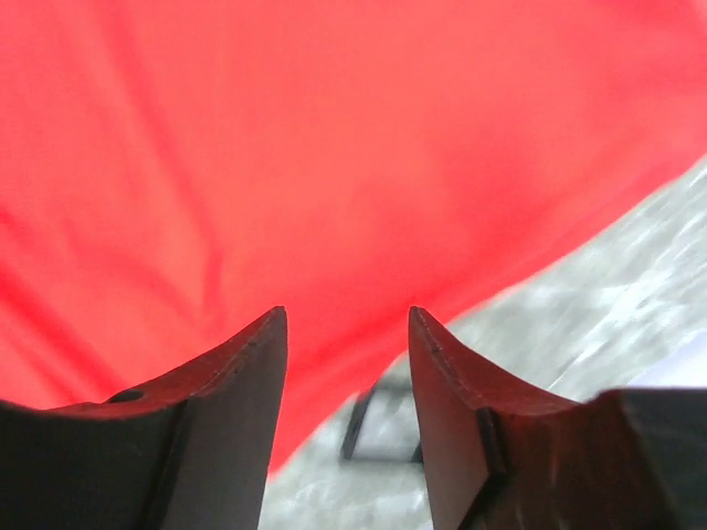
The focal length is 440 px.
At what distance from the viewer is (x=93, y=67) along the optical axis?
0.702 feet

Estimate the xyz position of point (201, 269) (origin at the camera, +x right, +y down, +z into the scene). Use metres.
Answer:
(-0.096, 0.004, 0.259)

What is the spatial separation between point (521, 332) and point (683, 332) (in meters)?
0.166

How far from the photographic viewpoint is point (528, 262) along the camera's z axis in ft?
1.034

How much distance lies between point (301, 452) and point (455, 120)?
0.837 feet

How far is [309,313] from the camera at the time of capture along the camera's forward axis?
0.285 metres

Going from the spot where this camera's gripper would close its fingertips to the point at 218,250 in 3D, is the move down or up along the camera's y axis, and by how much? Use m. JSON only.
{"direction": "up", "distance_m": 0.026}

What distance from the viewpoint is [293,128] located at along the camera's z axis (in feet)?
0.810

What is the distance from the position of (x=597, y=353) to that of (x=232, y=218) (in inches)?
12.23

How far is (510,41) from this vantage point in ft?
0.856

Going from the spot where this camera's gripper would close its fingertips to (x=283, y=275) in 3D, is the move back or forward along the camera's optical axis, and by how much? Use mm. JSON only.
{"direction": "forward", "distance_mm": 123}

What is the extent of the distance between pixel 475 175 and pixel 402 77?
78mm

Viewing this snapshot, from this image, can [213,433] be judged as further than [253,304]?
No

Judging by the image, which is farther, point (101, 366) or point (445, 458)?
point (101, 366)

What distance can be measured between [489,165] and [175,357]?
23.7 centimetres

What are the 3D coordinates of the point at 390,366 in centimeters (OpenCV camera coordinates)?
(2.0, 7.5, 31.4)

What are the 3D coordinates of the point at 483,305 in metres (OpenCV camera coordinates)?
(0.088, 0.031, 0.318)

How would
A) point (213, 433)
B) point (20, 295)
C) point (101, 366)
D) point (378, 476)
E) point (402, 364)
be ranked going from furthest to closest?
1. point (378, 476)
2. point (402, 364)
3. point (101, 366)
4. point (20, 295)
5. point (213, 433)

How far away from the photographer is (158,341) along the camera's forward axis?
267mm

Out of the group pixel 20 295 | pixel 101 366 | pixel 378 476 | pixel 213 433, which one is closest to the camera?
pixel 213 433

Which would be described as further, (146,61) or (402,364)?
(402,364)

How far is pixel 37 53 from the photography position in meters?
0.207

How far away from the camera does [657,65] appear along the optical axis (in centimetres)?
29.0

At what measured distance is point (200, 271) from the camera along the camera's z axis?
0.259 meters

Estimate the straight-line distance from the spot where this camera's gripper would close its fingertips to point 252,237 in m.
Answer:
0.131

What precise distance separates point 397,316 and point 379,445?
0.356 ft

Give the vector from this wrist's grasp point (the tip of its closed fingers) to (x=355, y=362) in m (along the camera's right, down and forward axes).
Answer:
(0.000, 0.052, 0.157)
